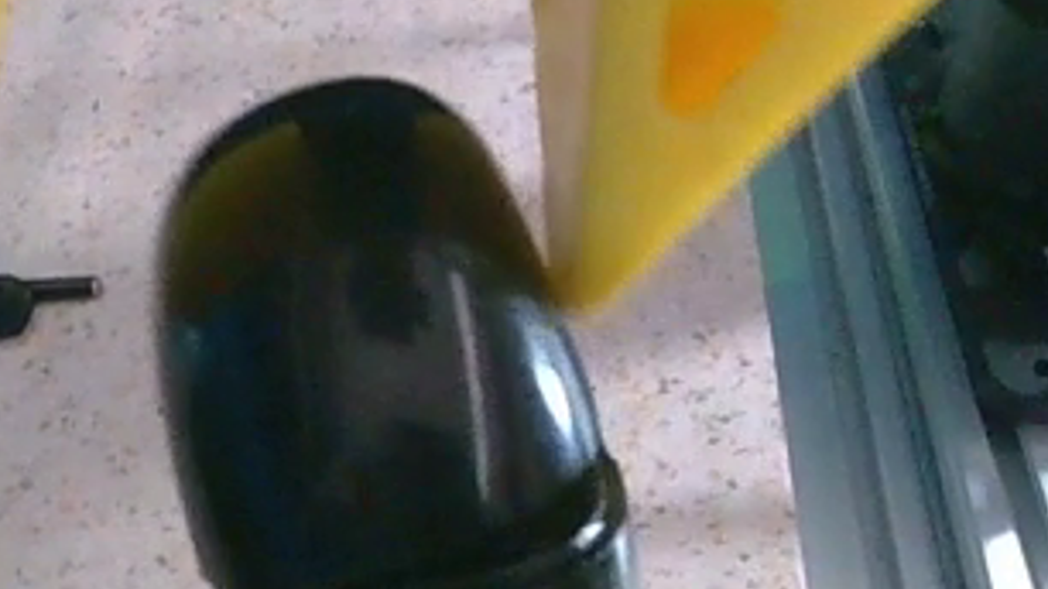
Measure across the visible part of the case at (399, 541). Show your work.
True size ~ 1.9 cm
Edge pixels: (211, 585), (625, 490)
Apparent size = sqrt((625 - 211)**2 + (585 - 490)**2) = 425 px
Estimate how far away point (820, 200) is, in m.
0.411
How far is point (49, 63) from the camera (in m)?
0.437
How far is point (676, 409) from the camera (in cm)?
33.7
